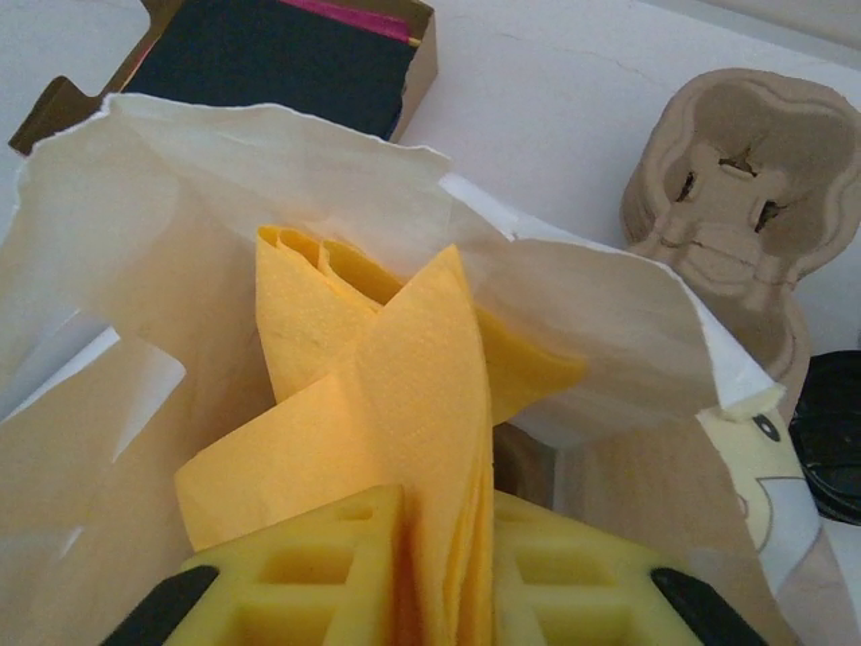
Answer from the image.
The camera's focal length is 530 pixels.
In the photo, does the brown cup carrier seen at x=743, y=198 appear to the left of the hand?
no
How far forward until the jaws are level with the brown cup carrier seen at x=743, y=198, in millimeters?
approximately 238 millimetres
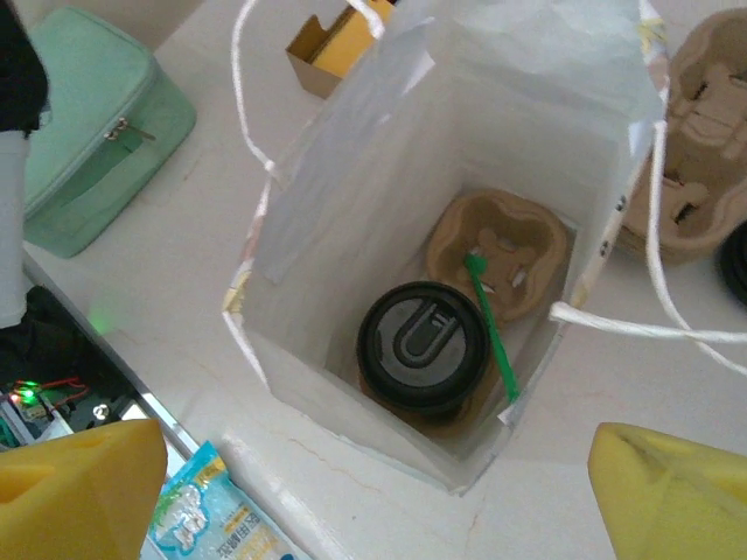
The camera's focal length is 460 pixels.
In the photo, does the bag seen at x=530, y=99 appear to the left of the hand?
no
How far forward until the jaws are level with the black round lid seen at x=424, y=343, in millimeters?
approximately 179 millimetres
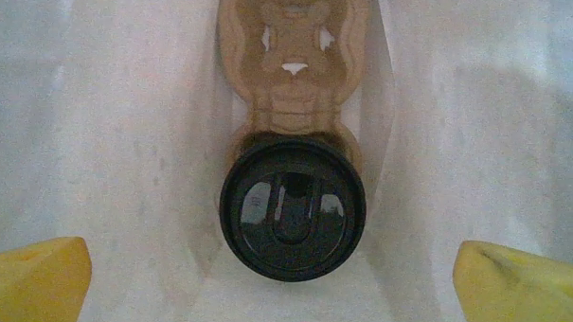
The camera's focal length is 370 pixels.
In the photo, does the black lid appear to the left of the hand?
no
How far forward until the jaws are level with the black lid, in millimeters?
approximately 100 millimetres
